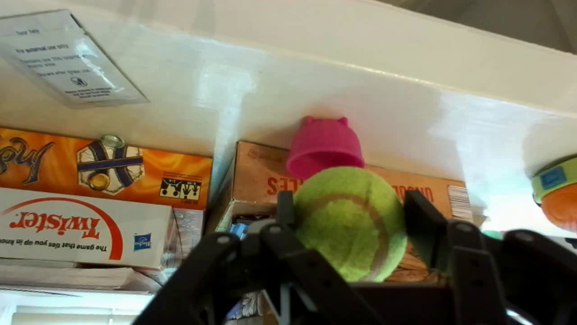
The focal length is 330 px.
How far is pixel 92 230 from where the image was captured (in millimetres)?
250

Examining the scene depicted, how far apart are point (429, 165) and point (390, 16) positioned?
0.154 m

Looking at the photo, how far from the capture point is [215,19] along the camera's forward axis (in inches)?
7.32

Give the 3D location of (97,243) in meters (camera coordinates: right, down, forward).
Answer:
(-0.145, 0.059, 0.249)

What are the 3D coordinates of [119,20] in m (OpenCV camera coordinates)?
(-0.089, -0.075, 0.172)

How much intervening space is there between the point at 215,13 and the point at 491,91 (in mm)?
186

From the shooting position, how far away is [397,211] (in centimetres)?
15.7

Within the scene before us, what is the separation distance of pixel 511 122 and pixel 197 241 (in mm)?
280

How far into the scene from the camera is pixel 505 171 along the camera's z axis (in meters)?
0.326

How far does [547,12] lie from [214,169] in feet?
1.578

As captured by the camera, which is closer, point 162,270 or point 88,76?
point 88,76

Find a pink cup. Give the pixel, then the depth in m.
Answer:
[326, 144], 0.224 m

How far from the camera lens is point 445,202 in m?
0.334

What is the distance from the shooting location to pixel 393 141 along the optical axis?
0.279 m

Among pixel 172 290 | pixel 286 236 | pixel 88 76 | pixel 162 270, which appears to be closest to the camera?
pixel 172 290

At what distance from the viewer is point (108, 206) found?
260mm

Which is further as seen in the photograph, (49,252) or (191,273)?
(49,252)

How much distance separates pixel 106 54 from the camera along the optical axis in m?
0.193
